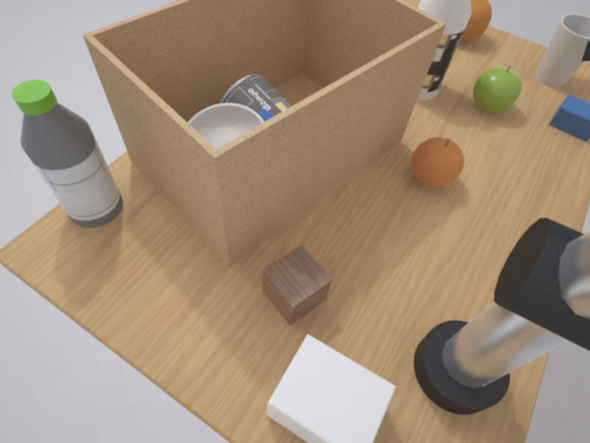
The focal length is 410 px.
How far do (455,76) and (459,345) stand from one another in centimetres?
49.0

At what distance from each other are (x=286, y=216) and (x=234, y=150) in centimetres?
16.0

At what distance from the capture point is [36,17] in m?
1.97

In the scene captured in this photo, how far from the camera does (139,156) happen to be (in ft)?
1.53

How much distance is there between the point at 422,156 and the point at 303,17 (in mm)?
255

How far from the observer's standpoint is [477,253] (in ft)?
1.54

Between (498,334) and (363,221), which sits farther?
(363,221)

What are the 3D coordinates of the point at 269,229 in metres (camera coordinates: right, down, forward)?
(-0.028, 0.009, 0.449)

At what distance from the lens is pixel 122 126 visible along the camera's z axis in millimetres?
450

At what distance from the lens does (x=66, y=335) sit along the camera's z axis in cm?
112.4

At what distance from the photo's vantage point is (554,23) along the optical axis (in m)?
2.27

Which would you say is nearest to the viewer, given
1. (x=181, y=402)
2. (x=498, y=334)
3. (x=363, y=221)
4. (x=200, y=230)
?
(x=498, y=334)

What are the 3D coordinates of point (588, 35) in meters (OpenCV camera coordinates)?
(0.453, -0.286, 0.628)

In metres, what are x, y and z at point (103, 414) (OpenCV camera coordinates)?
(-0.479, 0.483, 1.020)

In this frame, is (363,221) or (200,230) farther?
(363,221)

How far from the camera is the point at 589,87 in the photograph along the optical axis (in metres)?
0.67

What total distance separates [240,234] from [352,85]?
0.18m

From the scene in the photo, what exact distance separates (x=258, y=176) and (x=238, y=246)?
3.74 inches

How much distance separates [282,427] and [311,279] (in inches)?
5.16

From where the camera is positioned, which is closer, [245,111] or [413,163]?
[245,111]

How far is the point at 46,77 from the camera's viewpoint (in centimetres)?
173.0

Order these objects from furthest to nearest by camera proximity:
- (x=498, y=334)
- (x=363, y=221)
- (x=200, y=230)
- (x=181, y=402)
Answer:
(x=363, y=221)
(x=200, y=230)
(x=181, y=402)
(x=498, y=334)

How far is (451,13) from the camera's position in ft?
1.69
